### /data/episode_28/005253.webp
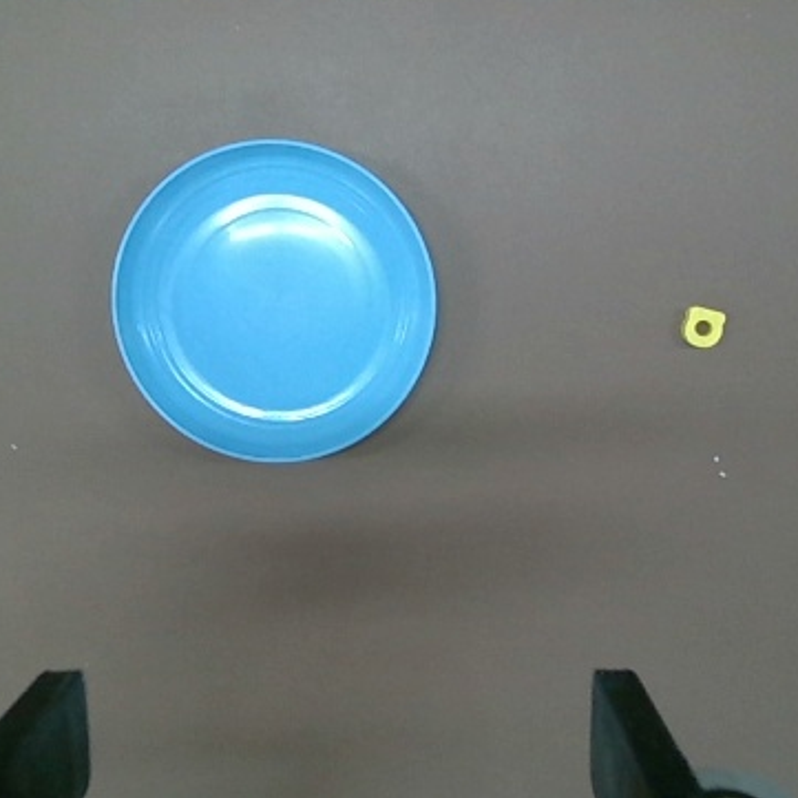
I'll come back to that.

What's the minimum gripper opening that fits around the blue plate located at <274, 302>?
The real width of the blue plate located at <274, 302> is roughly 19.8 centimeters.

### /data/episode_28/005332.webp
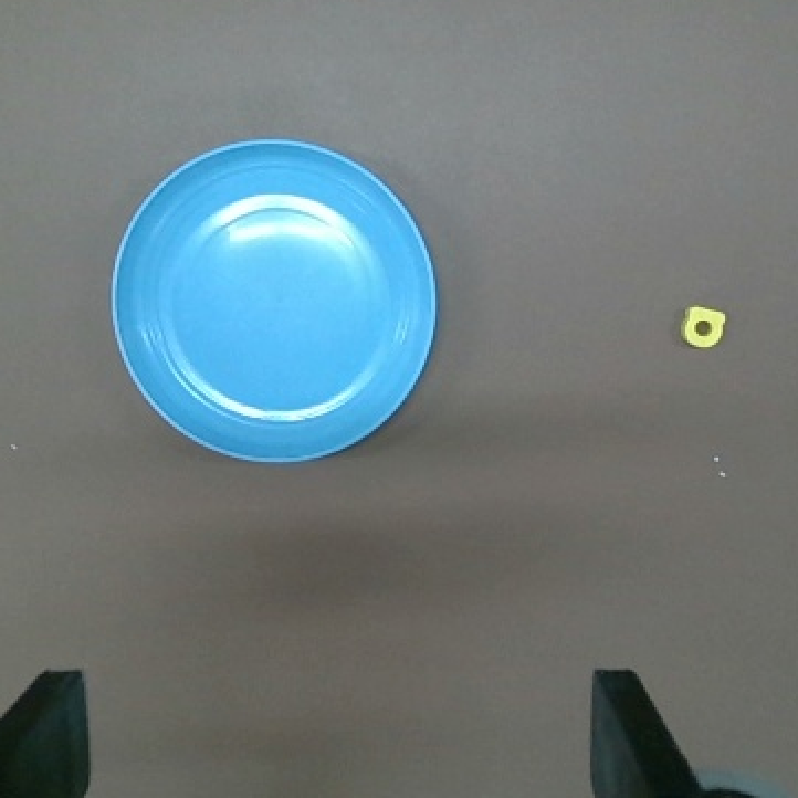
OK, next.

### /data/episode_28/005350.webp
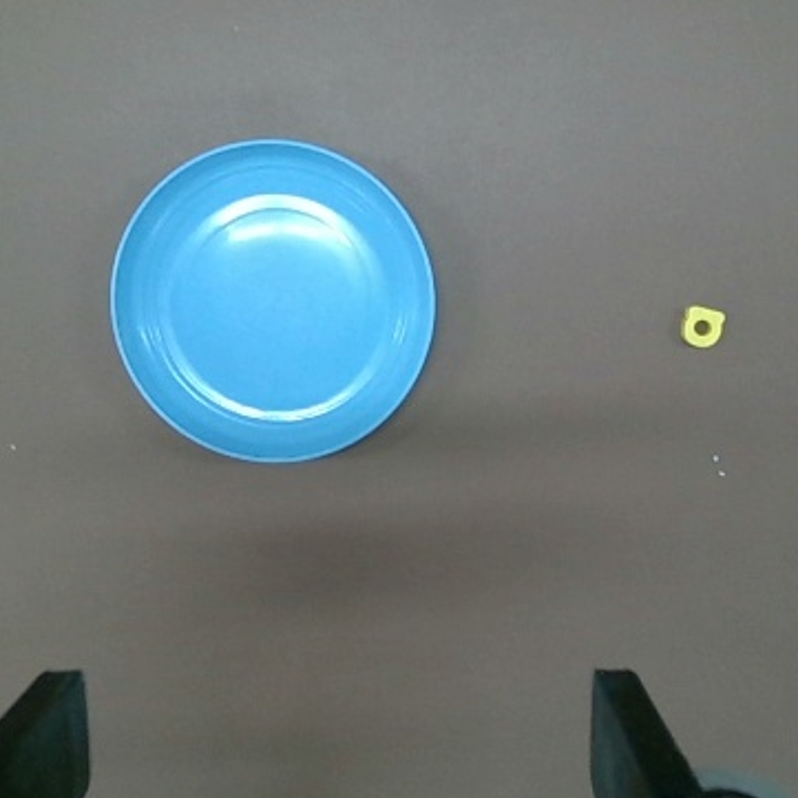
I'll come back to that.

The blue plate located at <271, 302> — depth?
The camera's distance to the blue plate located at <271, 302> comes out to 53.8 centimeters.

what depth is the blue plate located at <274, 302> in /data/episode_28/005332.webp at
The blue plate located at <274, 302> in /data/episode_28/005332.webp has a depth from the camera of 53.8 centimeters.

